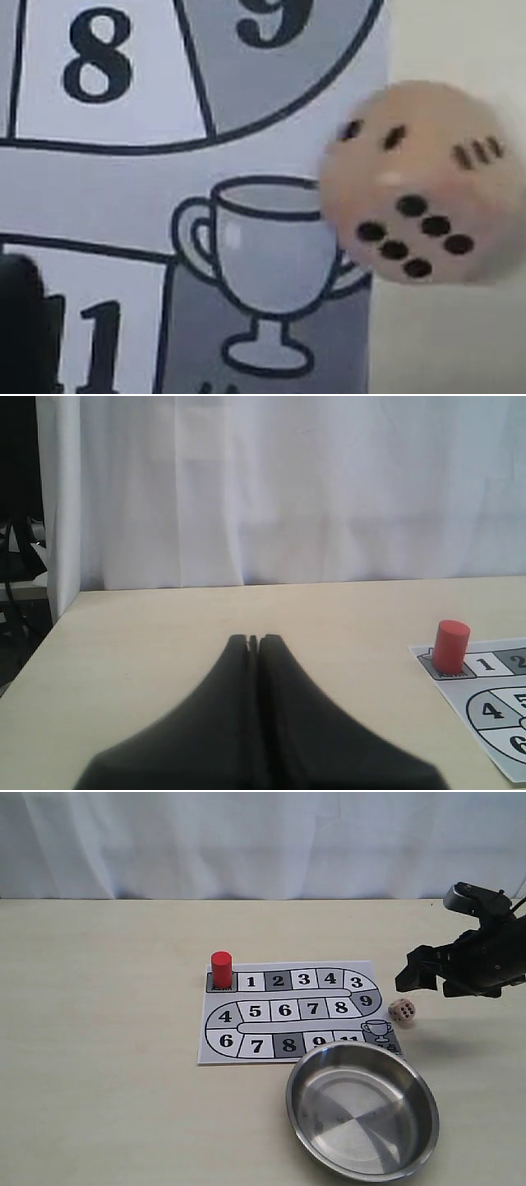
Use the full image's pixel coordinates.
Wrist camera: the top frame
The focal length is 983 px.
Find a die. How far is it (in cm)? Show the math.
Position in the image: (425, 180)
Endpoints: (427, 80), (427, 282)
Size in pixels = 282 − 80 = 202 px
True size ≈ 4.0 cm
Depth = focal length × true size / size in pixels = 983 × 4.0 / 202 = 19.5 cm
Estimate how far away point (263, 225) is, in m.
0.223
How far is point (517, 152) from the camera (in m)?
0.206
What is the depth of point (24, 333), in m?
0.113
